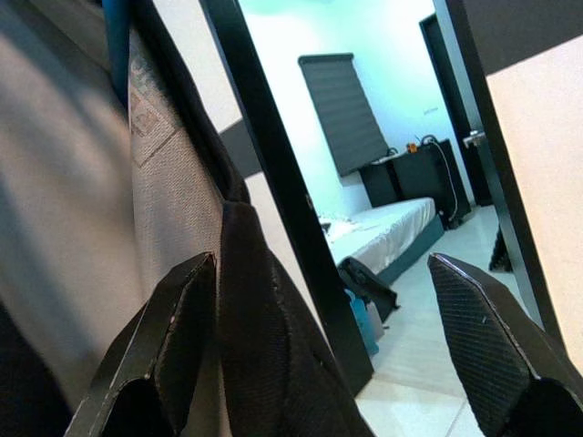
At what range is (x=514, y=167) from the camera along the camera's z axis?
88.3 centimetres

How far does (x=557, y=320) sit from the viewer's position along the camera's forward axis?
3.012 ft

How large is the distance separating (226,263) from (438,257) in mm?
63

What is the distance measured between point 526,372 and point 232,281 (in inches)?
2.67

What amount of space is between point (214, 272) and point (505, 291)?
0.241 ft

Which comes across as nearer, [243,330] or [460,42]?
[243,330]

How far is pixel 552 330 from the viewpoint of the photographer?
914mm

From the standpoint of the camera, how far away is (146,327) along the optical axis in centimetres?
7.4

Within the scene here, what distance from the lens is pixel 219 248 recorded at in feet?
0.395

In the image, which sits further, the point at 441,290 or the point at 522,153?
the point at 522,153

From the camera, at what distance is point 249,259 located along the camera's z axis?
100mm

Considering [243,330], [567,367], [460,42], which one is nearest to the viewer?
[567,367]

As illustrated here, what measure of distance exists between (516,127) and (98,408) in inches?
39.36

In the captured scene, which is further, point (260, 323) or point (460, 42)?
point (460, 42)

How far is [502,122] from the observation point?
34.01 inches

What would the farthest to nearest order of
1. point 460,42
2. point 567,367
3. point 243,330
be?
point 460,42, point 243,330, point 567,367

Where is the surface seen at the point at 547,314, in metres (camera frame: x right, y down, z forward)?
(0.653, 0.257, 0.932)

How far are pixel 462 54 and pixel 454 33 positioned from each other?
2.18 inches

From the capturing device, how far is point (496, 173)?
916 mm

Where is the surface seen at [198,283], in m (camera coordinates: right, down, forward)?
(-0.023, 0.017, 0.091)

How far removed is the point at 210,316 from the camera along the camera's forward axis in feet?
0.330

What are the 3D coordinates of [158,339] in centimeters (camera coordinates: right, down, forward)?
(-2.6, 2.5, 7.2)
